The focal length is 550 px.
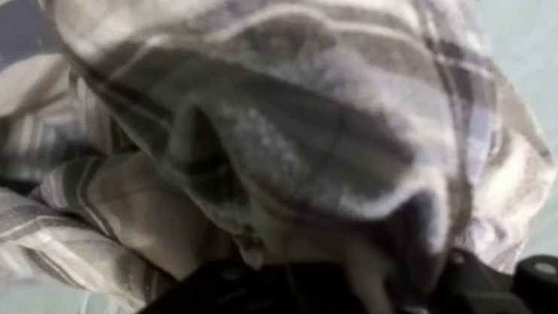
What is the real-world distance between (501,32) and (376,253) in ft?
2.04

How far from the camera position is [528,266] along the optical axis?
0.404 feet

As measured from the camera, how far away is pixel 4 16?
0.32m

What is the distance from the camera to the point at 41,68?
0.34 metres

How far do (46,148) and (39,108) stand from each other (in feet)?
0.09

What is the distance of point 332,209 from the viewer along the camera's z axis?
4.70 inches

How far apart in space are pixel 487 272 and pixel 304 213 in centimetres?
4.4

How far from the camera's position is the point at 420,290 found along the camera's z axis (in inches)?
4.73

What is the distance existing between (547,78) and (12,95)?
0.69 meters

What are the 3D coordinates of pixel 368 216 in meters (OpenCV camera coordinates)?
(0.019, 0.013, 0.119)

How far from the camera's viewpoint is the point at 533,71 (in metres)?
0.74

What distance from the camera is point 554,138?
2.850ft

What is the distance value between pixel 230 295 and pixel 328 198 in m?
0.03

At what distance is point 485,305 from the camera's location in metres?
0.10

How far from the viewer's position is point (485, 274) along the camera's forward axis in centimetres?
12.5

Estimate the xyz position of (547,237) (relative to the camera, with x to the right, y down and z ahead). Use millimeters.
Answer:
(500, 151, 1057)

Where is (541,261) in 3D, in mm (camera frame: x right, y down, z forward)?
(58, 23, 124)
